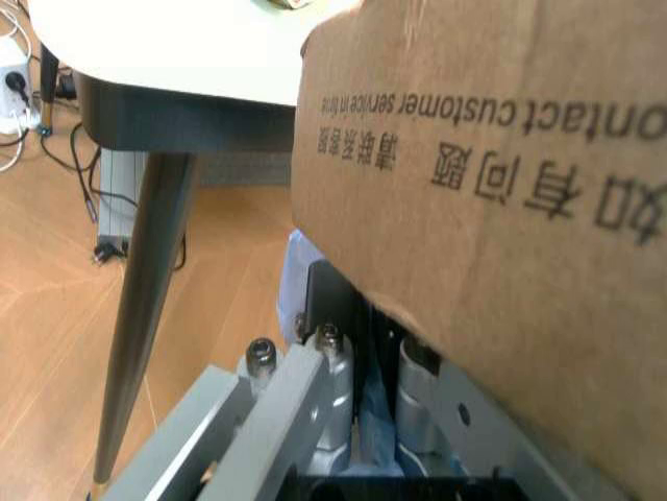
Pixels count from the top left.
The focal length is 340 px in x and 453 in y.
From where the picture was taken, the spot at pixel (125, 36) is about 6.4in away.
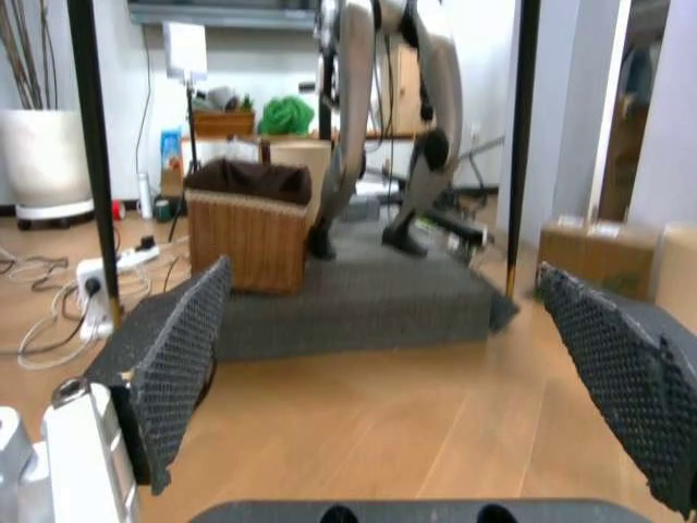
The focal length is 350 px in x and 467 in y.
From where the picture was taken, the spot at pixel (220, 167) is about 45.8in away.
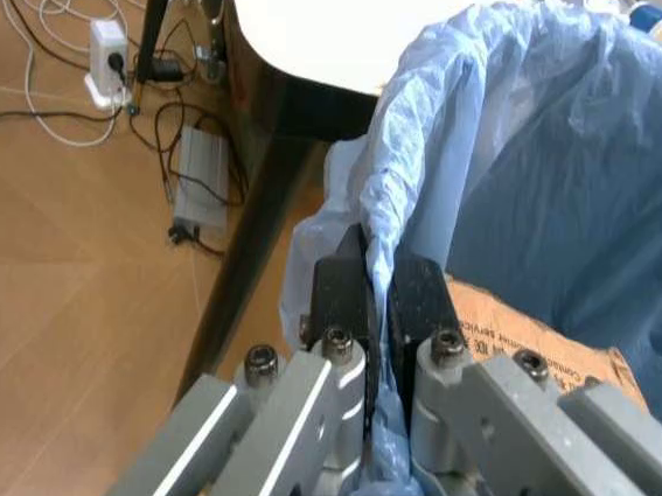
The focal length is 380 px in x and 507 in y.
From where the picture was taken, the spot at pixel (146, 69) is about 39.8in away.
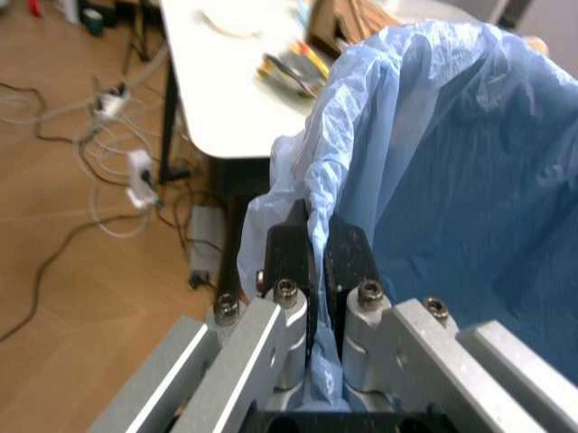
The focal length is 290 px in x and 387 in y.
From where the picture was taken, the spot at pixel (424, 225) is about 8.5in away.
